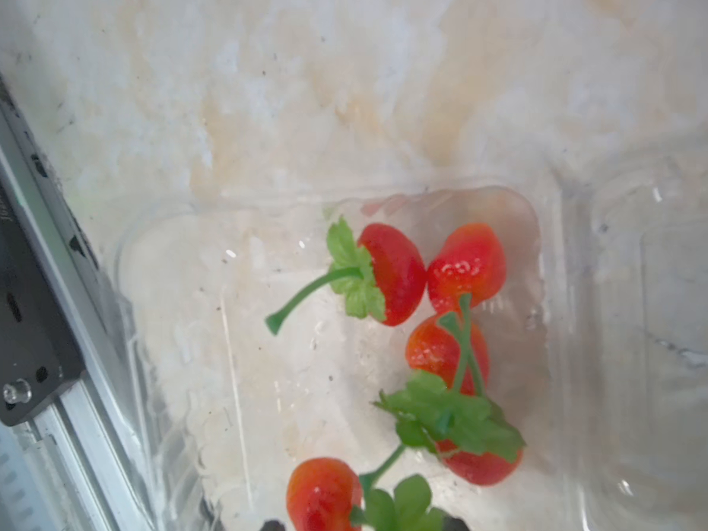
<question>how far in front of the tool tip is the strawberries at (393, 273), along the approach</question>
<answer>40 millimetres.</answer>
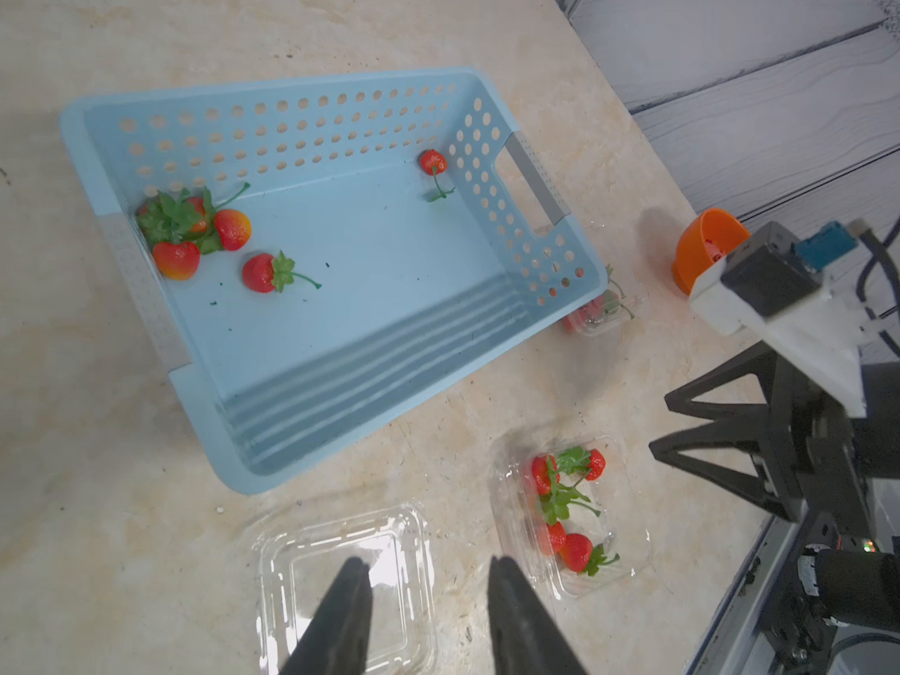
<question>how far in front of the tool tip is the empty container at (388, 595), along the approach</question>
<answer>89 millimetres.</answer>
